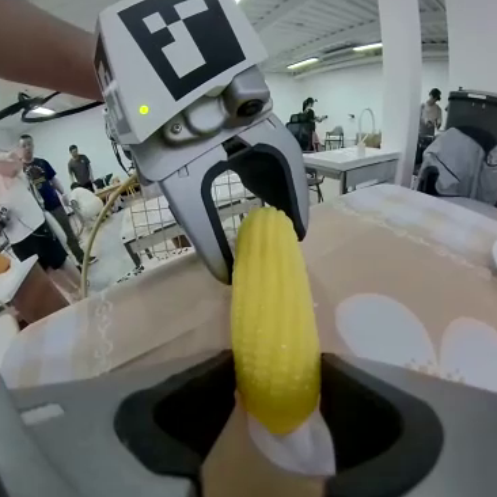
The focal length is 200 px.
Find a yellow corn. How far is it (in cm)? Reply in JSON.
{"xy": [274, 336], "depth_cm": 9.3}
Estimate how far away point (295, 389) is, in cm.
7.9
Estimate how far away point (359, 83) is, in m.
3.872
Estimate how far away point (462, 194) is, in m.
0.897
